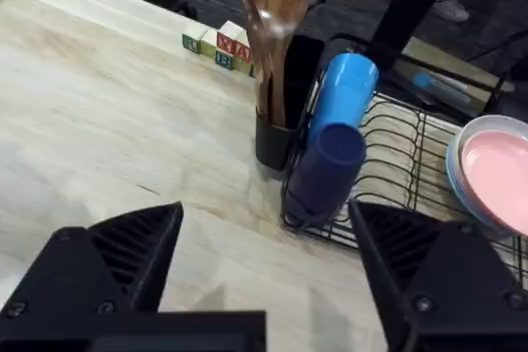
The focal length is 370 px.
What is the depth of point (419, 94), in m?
1.746
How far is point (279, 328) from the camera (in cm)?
42.7
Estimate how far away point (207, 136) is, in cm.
52.8
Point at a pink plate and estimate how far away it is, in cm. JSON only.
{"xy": [522, 185], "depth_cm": 52.0}
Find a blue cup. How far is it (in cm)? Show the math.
Pixel: (350, 78)
Edges: (319, 95), (365, 109)
Apparent size = √((365 - 319)² + (109 - 95)²) = 48 px
Physical size ≈ 6.6 cm
Distance = focal length × physical size / apparent size = 370 × 6.6 / 48 = 50.9 cm
